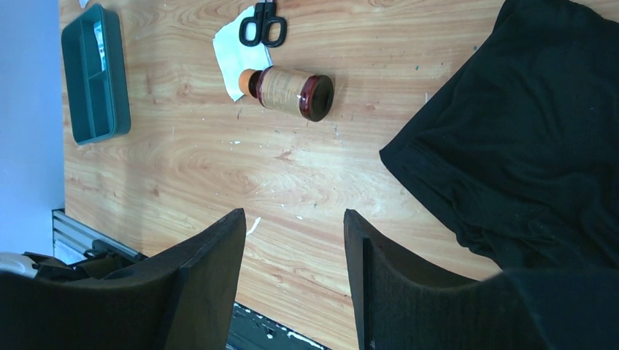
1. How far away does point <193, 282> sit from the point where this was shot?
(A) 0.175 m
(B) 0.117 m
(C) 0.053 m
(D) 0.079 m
(D) 0.079 m
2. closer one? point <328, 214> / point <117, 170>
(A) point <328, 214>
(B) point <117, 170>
(A) point <328, 214>
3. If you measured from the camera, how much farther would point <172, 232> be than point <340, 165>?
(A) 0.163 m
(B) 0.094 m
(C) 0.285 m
(A) 0.163 m
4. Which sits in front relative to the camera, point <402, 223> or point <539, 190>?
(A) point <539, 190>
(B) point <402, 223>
(A) point <539, 190>
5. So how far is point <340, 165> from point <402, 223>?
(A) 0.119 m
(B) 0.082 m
(B) 0.082 m
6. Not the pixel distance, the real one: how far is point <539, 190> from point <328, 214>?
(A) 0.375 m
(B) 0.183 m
(B) 0.183 m
